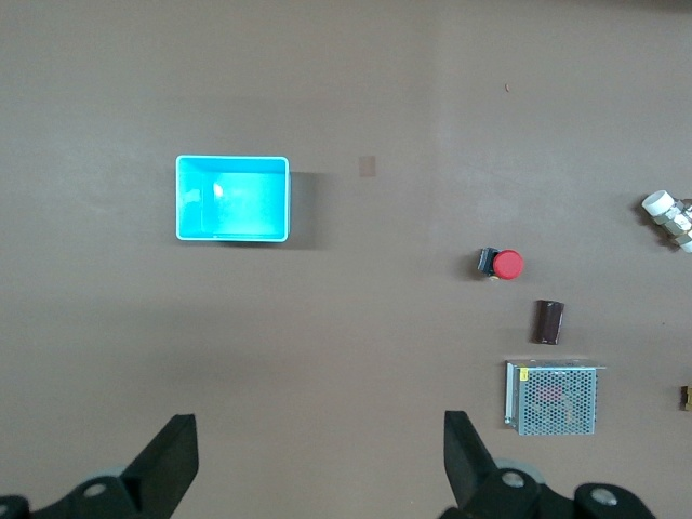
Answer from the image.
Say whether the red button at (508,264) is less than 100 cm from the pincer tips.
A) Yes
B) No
A)
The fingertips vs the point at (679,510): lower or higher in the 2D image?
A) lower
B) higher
B)
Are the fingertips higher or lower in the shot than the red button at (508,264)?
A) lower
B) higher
A)
